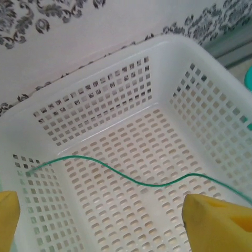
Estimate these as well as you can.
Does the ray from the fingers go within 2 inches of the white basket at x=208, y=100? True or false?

false

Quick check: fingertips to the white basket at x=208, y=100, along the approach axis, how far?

Roughly 6.6 inches ahead of the tips.

